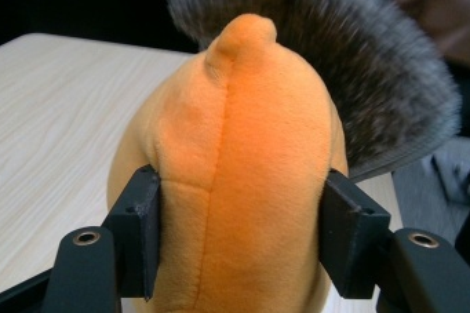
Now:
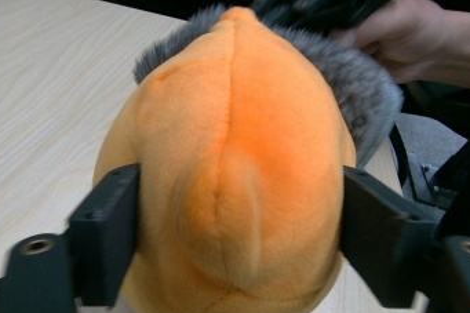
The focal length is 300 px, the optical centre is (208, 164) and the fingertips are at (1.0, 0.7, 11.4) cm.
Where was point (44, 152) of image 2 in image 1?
[74, 196]
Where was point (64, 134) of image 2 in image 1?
[89, 178]
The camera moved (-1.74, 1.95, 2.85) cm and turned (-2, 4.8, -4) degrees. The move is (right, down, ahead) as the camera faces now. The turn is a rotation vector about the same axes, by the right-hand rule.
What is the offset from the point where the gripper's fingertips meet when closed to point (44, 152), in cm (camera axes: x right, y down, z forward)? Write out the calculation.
Match in image 1: (74, 196)
Lens distortion: small
With the camera's turn undone = (74, 196) rotated by (2, -4.8, 4) degrees = (41, 176)
Shift in y = 176 − 152 = 24 px
Pixels from centre = 176 − 164 = 12 px
Depth = (focal length × move down − pixels from centre × move ahead) ÷ shift = (300 × 1.95 − 12 × 2.85) ÷ 24 = (585 − 34.2) ÷ 24 = 550.8 ÷ 24 = 22.9 cm
Right of the camera = (x − centre x) × depth ÷ focal length = (44 − 208) × 22.9 ÷ 300 = -12.5 cm
Down from the camera = (y − centre y) × depth ÷ focal length = (152 − 164) × 22.9 ÷ 300 = -0.9 cm
Offset = (right, down, depth) − fingertips = (-12.5, -0.9, 22.9) − (1.0, 0.7, 11.4) = (-13.5, -1.6, 11.5) cm
Between the fingers? no
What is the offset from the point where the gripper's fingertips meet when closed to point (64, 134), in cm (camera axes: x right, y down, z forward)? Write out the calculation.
Match in image 1: (89, 178)
Lens distortion: small
With the camera's turn undone = (89, 178) rotated by (2, -4.8, 4) degrees = (59, 158)
Shift in y = 158 − 134 = 24 px
Pixels from centre = 158 − 164 = -6 px
Depth = (focal length × move down − pixels from centre × move ahead) ÷ shift = (300 × 1.95 − (-6) × 2.85) ÷ 24 = (585 − (-17.1)) ÷ 24 = 602.1 ÷ 24 = 25.1 cm
Right of the camera = (x − centre x) × depth ÷ focal length = (64 − 208) × 25.1 ÷ 300 = -12.0 cm
Down from the camera = (y − centre y) × depth ÷ focal length = (134 − 164) × 25.1 ÷ 300 = -2.5 cm
Offset = (right, down, depth) − fingertips = (-12.0, -2.5, 25.1) − (1.0, 0.7, 11.4) = (-13.0, -3.2, 13.7) cm
Between the fingers? no
